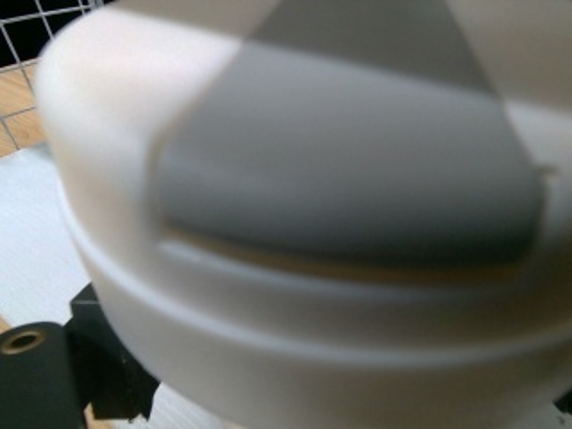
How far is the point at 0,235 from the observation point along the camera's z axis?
0.652 ft

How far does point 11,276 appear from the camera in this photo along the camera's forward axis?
0.581 ft

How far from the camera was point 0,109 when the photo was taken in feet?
1.13

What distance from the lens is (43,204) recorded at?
21.6 centimetres

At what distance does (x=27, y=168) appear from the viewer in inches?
9.66

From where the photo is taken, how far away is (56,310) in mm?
162
